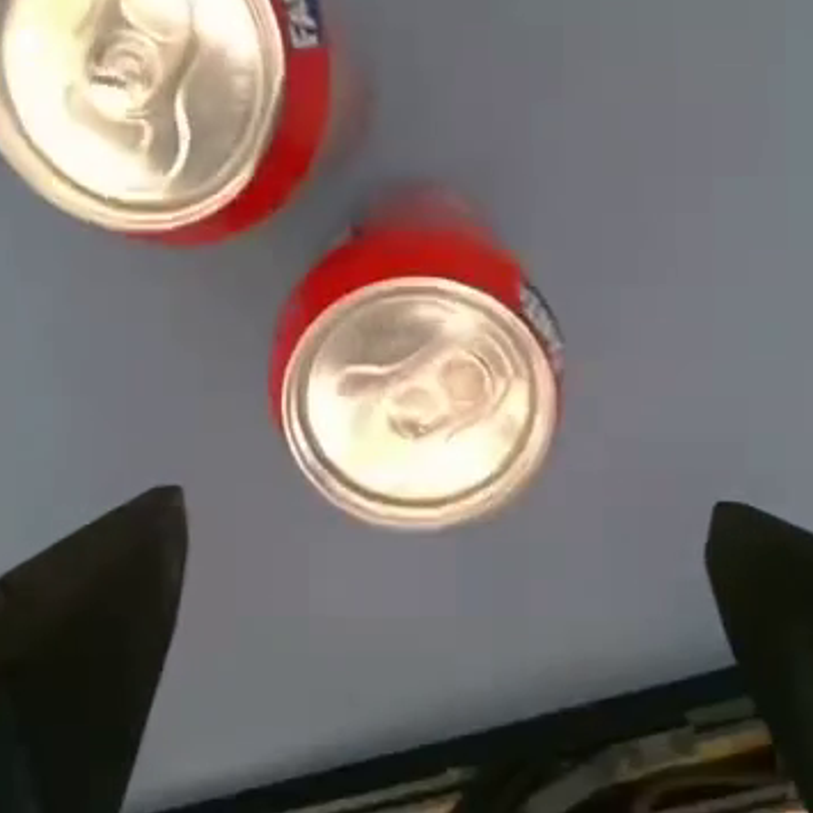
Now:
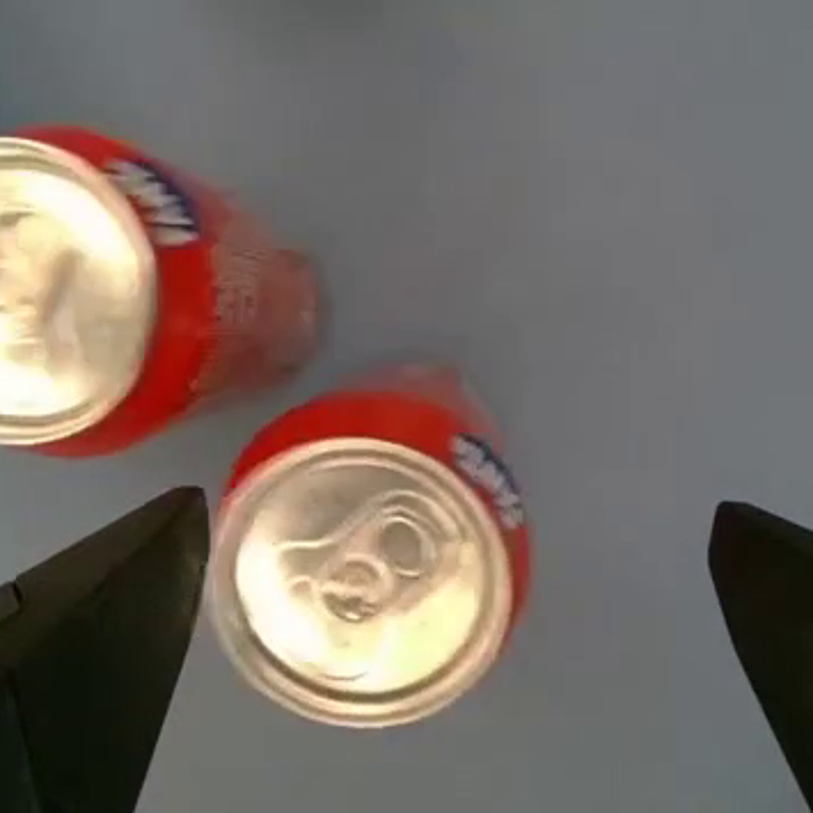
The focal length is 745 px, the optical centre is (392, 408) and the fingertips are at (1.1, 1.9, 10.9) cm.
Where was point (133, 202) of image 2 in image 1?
out of view
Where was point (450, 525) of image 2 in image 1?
[507, 365]
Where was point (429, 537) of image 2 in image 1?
[487, 372]
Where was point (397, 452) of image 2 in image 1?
[470, 295]
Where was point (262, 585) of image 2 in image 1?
[328, 404]
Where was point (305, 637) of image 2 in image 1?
[364, 451]
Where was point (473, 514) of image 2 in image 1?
[529, 358]
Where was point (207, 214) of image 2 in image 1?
[317, 9]
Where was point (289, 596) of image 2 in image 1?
[353, 414]
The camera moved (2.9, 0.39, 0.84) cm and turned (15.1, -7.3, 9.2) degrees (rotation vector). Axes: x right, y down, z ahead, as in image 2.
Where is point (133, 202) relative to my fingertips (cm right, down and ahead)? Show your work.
Match in image 1: out of view, so can't triangulate
Depth by eye ~ 11.4 cm
Right of the camera = (x - centre x) * depth / focal length = (133 - 392) * 11.4 / 745 = -4.0 cm
Down from the camera = (y - centre y) * depth / focal length = (202 - 408) * 11.4 / 745 = -3.2 cm
Offset = (right, down, depth) - fingertips = (-4.0, -3.2, 11.4) - (1.1, 1.9, 10.9) = (-5.1, -5.1, 0.5) cm
Between the fingers? no
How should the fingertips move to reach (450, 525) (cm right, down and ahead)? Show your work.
Match in image 1: (507, 365)
Lens distortion: small
Corrected for the turn = (507, 365) rotated by (-15.1, 7.3, -9.2) degrees = (617, 538)
Disparity in x = 617 - 450 = 167 px
Pixels from centre = 617 - 392 = 225 px
Depth = (focal length * move right - pixels from centre * move ahead) / disparity = (745 * 2.9 - 225 * 0.84) / 167 = (2160.5 - 189) / 167 = 1971.5 / 167 = 11.8 cm
Right of the camera = (x - centre x) * depth / focal length = (450 - 392) * 11.8 / 745 = 0.9 cm
Down from the camera = (y - centre y) * depth / focal length = (525 - 408) * 11.8 / 745 = 1.9 cm
Offset = (right, down, depth) - fingertips = (0.9, 1.9, 11.8) - (1.1, 1.9, 10.9) = (-0.2, 0.0, 0.9) cm
Between the fingers? maybe
